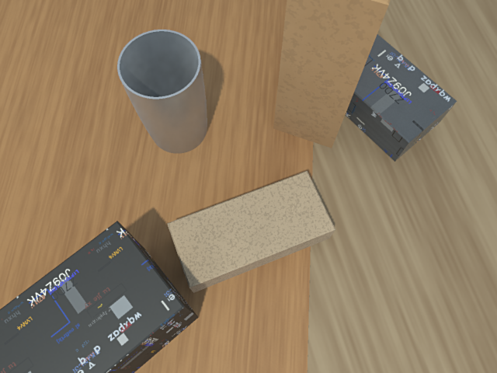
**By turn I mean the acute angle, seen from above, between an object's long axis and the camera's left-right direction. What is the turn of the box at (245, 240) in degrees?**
22 degrees

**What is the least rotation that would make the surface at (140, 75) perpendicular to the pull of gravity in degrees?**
89 degrees

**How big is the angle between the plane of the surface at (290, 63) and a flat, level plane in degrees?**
90 degrees

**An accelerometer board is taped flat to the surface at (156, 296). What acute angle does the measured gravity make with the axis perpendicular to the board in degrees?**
0 degrees

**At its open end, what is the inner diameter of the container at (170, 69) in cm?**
4.4 cm

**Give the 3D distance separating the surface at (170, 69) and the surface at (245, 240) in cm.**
12.2 cm

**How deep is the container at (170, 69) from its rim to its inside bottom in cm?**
7.2 cm

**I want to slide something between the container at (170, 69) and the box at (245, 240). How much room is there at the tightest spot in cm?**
5.0 cm

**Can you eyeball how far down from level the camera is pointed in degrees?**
69 degrees

